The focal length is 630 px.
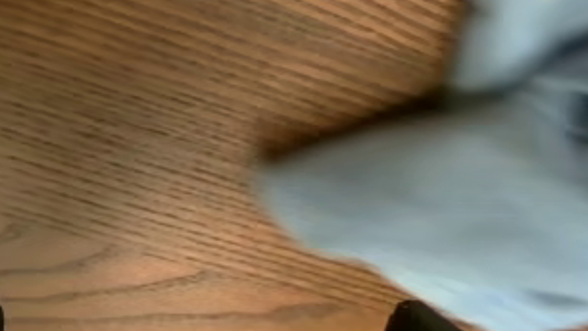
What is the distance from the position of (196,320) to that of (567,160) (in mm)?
133

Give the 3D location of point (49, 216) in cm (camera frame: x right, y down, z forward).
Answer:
(-7.7, 1.6, 19.0)

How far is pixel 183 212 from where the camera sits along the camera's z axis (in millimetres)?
199

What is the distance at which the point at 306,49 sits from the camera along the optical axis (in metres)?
0.18

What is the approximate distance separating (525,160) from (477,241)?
3.2cm

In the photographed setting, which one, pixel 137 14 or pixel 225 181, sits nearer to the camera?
pixel 137 14

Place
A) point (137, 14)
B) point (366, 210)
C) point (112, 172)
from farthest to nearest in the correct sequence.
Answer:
point (366, 210)
point (112, 172)
point (137, 14)

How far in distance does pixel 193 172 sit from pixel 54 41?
0.06m

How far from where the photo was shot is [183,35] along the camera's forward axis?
6.77 inches

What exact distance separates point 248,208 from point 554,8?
0.11m

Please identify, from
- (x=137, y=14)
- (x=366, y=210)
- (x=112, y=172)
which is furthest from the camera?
(x=366, y=210)

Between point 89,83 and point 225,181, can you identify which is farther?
point 225,181

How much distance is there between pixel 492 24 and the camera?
0.19 metres

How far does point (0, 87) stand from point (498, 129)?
152mm

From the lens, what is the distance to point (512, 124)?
0.677 ft

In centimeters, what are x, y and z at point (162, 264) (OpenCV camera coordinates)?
(-4.4, 3.3, 20.7)

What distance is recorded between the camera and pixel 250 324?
0.737 feet

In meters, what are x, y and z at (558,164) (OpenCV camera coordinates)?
(0.084, -0.001, 0.217)

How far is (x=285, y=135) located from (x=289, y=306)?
66mm

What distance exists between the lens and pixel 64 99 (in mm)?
173

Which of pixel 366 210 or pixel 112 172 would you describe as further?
pixel 366 210

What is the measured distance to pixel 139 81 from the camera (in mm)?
176

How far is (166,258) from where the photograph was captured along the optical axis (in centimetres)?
20.6
